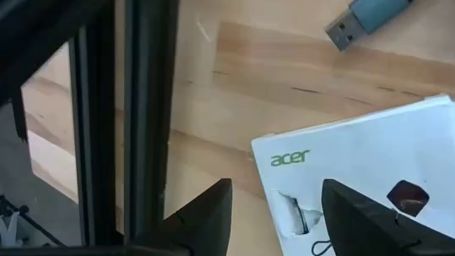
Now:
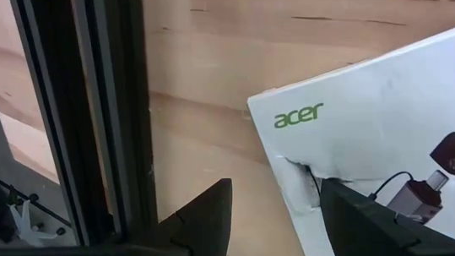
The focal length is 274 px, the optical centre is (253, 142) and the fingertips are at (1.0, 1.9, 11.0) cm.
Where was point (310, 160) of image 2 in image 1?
[297, 194]
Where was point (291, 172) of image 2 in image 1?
[282, 202]
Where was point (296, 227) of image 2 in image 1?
[283, 250]
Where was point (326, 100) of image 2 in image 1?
[312, 148]
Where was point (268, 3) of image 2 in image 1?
[273, 76]
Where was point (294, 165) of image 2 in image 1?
[284, 197]
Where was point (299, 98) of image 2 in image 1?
[291, 144]
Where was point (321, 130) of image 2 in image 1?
[306, 171]
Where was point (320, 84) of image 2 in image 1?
[308, 135]
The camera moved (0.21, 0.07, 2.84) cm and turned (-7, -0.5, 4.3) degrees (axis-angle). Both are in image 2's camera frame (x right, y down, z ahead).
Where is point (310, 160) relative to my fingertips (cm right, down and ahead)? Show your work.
Same point in image 1: (297, 194)
Lens distortion: small
Without the rotation = (297, 194) rotated by (7, 0.5, -4.3) degrees = (301, 157)
Disparity in x = 301 - 310 = -9 px, too small to triangulate
Depth: about 10.5 cm
Right of the camera = (x - centre x) * depth / focal length = (310 - 253) * 10.5 / 274 = 2.2 cm
Down from the camera = (y - centre y) * depth / focal length = (160 - 142) * 10.5 / 274 = 0.7 cm
From the fingertips = (right, down, depth) - fingertips = (2.2, 0.7, 10.5) - (1.0, 1.9, 11.0) = (1.2, -1.2, -0.5) cm
Between the fingers? maybe
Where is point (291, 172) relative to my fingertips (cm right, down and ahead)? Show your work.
Same point in image 1: (282, 202)
Lens distortion: small
Without the rotation = (282, 202) rotated by (7, 0.5, -4.3) degrees = (287, 165)
Disparity in y = 165 - 172 = -7 px, too small to triangulate
Depth: about 10.9 cm
Right of the camera = (x - centre x) * depth / focal length = (291 - 253) * 10.9 / 274 = 1.5 cm
Down from the camera = (y - centre y) * depth / focal length = (172 - 142) * 10.9 / 274 = 1.2 cm
From the fingertips = (right, down, depth) - fingertips = (1.5, 1.2, 10.9) - (1.0, 1.9, 11.0) = (0.5, -0.7, -0.1) cm
Between the fingers? yes
